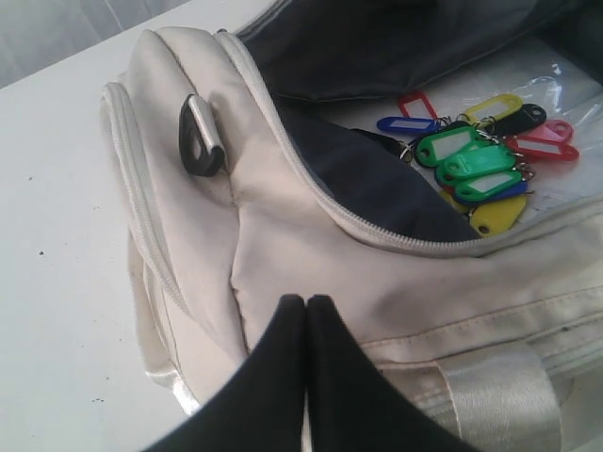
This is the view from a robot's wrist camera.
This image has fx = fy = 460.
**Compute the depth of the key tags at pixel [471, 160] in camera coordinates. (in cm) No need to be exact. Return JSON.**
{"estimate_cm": 29}

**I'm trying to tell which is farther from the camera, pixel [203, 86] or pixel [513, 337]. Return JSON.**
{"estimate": "pixel [203, 86]"}

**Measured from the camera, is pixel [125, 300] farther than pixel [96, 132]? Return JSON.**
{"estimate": false}

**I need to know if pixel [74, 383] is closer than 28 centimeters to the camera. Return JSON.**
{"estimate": false}

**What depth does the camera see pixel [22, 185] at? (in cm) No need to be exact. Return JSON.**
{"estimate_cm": 50}

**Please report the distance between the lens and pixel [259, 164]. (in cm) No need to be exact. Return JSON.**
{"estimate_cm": 21}

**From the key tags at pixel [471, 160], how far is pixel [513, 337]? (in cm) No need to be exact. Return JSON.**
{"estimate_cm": 15}

